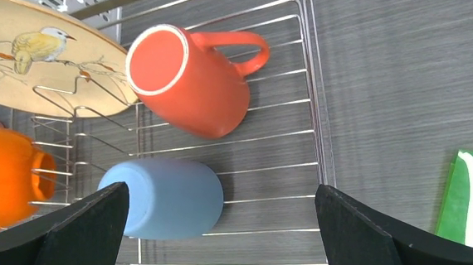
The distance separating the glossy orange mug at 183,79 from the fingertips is 11 cm.
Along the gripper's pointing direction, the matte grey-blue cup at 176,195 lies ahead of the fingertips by 5 cm.
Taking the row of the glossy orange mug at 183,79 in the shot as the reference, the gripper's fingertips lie below it.
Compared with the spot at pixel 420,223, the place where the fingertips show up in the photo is higher.
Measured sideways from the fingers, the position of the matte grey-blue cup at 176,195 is 3 cm left.
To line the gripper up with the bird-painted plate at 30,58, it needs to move 19 cm left.
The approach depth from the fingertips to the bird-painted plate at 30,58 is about 19 cm.
